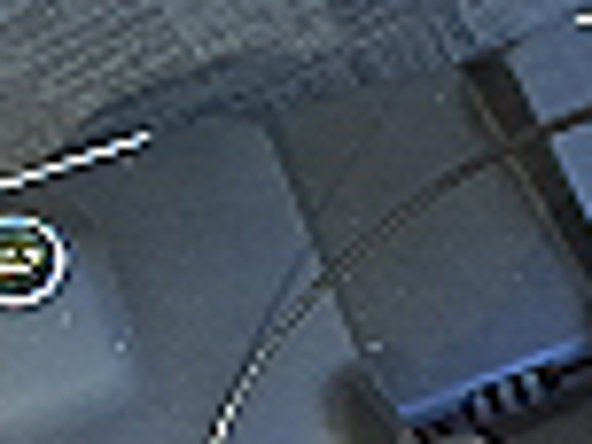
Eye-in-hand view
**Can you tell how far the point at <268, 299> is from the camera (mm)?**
423

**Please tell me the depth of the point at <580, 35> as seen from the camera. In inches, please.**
20.9

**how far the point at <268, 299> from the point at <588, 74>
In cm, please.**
29.4

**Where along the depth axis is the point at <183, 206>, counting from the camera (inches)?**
17.2

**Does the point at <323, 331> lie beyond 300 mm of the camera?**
yes

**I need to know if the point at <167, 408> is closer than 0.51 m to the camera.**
yes

